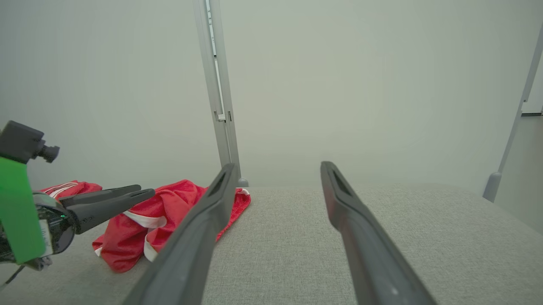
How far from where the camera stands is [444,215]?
1.147ft

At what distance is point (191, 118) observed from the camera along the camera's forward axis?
2.452 feet

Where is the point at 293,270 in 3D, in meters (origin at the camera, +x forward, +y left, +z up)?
(0.265, -0.028, -0.150)

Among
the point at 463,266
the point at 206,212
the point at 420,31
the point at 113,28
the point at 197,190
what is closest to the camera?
the point at 206,212

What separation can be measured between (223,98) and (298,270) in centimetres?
59.2

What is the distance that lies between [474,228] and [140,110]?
0.947 m

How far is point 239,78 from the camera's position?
2.248 ft

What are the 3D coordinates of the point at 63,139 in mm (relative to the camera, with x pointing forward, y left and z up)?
(826, 850, 55)

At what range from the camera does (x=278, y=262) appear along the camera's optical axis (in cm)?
27.8

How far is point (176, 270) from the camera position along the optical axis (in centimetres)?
5.9

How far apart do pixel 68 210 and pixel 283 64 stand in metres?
0.620

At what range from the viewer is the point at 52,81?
744 millimetres

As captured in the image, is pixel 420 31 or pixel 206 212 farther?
pixel 420 31

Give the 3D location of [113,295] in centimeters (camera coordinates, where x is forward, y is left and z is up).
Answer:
(24.6, 19.2, -17.4)

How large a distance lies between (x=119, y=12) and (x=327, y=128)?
0.777m

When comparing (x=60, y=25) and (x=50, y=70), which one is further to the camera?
(x=50, y=70)

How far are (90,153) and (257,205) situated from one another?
83.3 centimetres

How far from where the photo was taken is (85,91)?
746mm

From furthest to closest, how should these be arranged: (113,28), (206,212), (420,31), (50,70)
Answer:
(50,70)
(113,28)
(420,31)
(206,212)

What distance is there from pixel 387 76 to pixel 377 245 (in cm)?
71.9

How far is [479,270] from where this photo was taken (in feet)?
0.809

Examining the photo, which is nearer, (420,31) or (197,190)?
(197,190)

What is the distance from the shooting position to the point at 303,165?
76.8 cm
